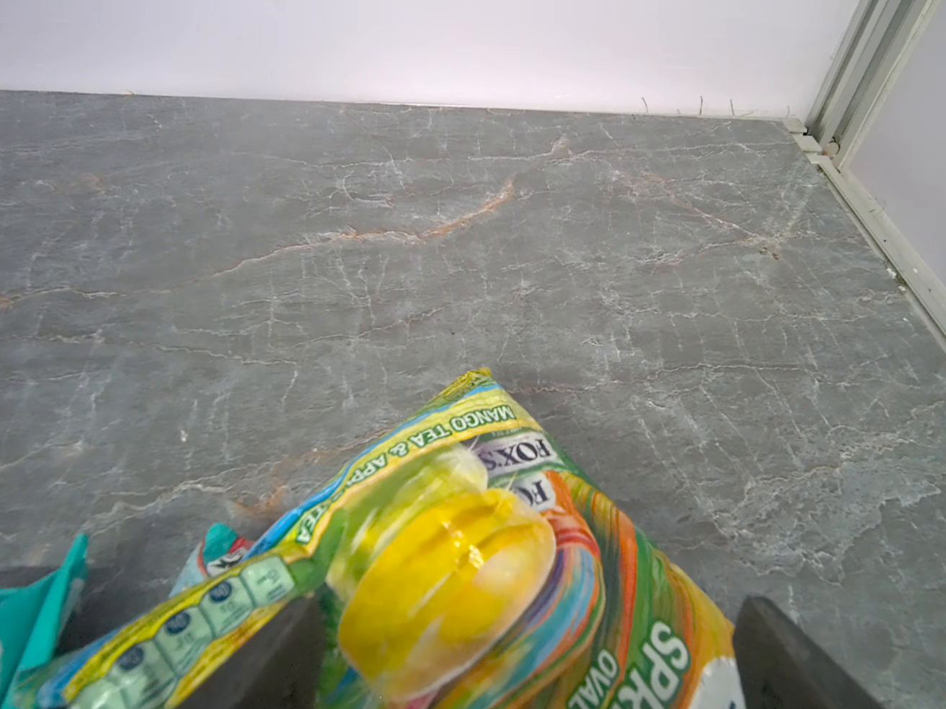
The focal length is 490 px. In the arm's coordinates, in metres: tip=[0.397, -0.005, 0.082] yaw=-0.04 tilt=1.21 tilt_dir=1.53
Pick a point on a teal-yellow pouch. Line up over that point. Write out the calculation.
Teal-yellow pouch: pixel (486, 552)
Spot straight below the gripper: (525, 644)
Gap right in the picture ≈ -0.010 m
Gap up in the picture ≈ 0.015 m
Picture right, in the arm's axes = (cos(yaw), sin(yaw)) = (cos(-0.04), sin(-0.04)) = (0.999, -0.040)
Picture up, in the arm's axes = (-sin(yaw), cos(yaw)) = (0.040, 0.999)
Move = gap right × picture right + gap up × picture up = -0.010 × (0.999, -0.040) + 0.015 × (0.040, 0.999) = (-0.009, 0.015) m
Goal = tip + move = (0.397, -0.005) + (-0.009, 0.015) = (0.388, 0.010) m
Length of the move = √((-0.009)² + 0.015²) = 0.017 m
Lined up before moving (within 0.02 m)? 0.017 < 0.02, so yes
